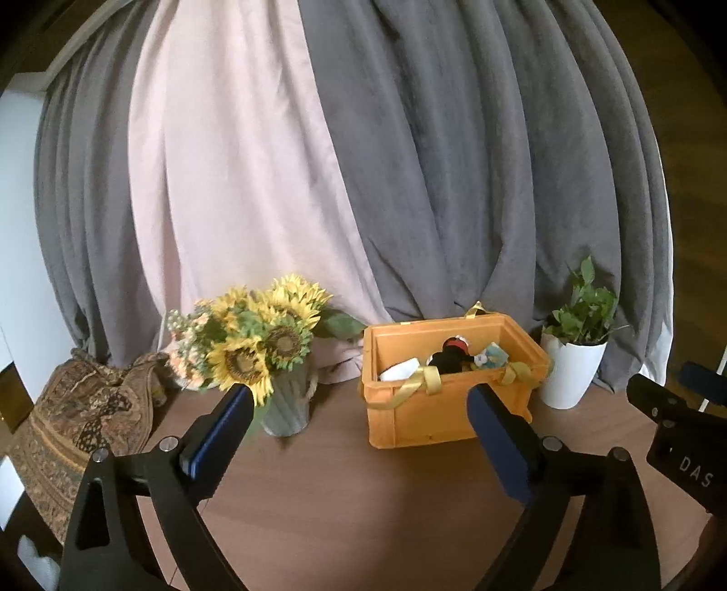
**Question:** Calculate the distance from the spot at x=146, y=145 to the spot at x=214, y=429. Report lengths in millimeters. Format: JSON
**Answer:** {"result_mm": 639}

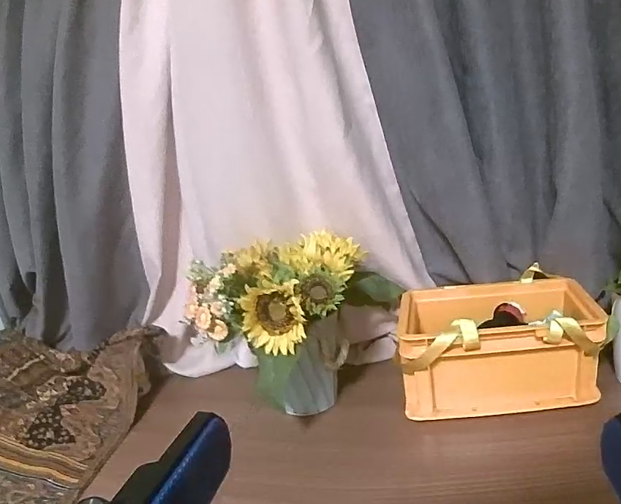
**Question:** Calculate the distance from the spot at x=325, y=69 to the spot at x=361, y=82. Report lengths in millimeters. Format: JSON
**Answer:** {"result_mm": 84}

